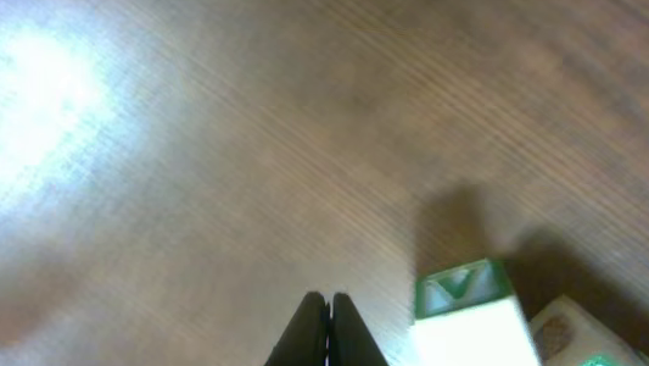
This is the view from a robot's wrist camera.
Estimate the true distance between the spot at pixel 46,170 and the spot at pixel 415,49. [centimeters] Digits only.
16.2
What's the camera's distance to the spot at pixel 130,344? [centimeters] Digits only.
18.3
How far off is the spot at pixel 46,170 from whoever took this picture? [centimeters] Digits only.
17.1
Let me know whether the spot at pixel 235,61 is farther from the camera than 34 cm.
no
what depth is the spot at pixel 429,61 at
[centimeters] Digits only.
12.7
